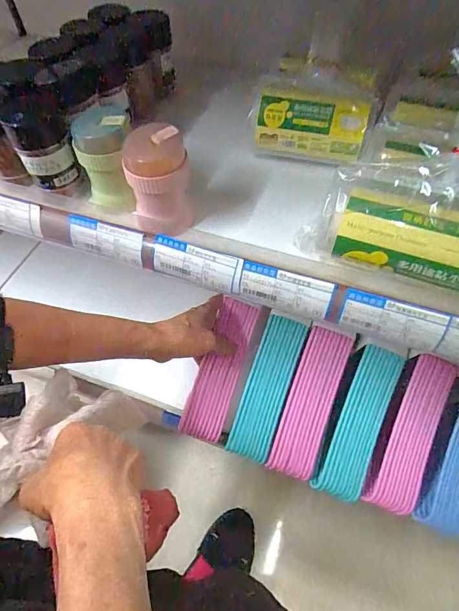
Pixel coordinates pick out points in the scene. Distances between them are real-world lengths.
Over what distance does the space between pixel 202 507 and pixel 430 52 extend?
705 millimetres

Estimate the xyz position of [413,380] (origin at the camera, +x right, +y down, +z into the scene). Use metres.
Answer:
(0.229, 0.094, 0.470)

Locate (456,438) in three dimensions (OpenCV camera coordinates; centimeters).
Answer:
(27.4, 16.1, 45.7)

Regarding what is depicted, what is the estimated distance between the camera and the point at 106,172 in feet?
1.114

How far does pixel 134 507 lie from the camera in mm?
240

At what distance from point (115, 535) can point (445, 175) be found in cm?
32.2

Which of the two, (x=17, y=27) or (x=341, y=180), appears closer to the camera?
(x=341, y=180)

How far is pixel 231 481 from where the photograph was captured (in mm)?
691

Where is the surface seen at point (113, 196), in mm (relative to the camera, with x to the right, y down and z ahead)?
(-110, -103, 358)

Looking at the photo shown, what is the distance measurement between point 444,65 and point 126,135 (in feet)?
0.958

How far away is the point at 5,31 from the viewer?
2.141 ft

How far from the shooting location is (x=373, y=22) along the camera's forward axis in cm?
32.1

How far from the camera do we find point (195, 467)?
69.0 cm

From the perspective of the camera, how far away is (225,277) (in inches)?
13.53

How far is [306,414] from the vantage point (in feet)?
1.632

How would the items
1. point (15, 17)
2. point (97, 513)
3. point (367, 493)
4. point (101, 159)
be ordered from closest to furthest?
point (97, 513) < point (101, 159) < point (367, 493) < point (15, 17)

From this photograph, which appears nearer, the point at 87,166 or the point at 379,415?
the point at 87,166

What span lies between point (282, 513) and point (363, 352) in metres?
0.374

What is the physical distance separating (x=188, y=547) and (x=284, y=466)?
0.273m

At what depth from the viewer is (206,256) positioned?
343 mm

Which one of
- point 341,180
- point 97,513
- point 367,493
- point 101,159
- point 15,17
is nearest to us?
point 97,513

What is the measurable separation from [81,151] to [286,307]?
22.4 cm

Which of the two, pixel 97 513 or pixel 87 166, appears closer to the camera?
pixel 97 513
